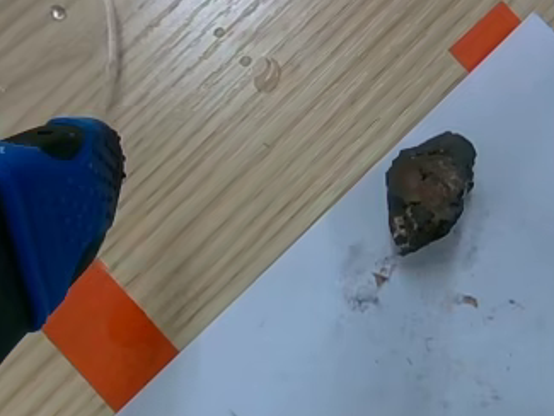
### How far is the point at (314,28) to the dark brown lumpy mineral seen at (428,190)? Answer in a sentence.
Between the point at (314,28) and the dark brown lumpy mineral seen at (428,190), the distance is 5.3 cm.

### How far is the point at (551,40) to the point at (11,46)? Answer in a sentence.
Between the point at (551,40) and the point at (11,46), the distance is 13.4 cm.

### How far is the point at (449,302) to the point at (43,65)? Answer in a sentence.
Between the point at (449,302) and the point at (43,65), the distance is 11.4 cm.

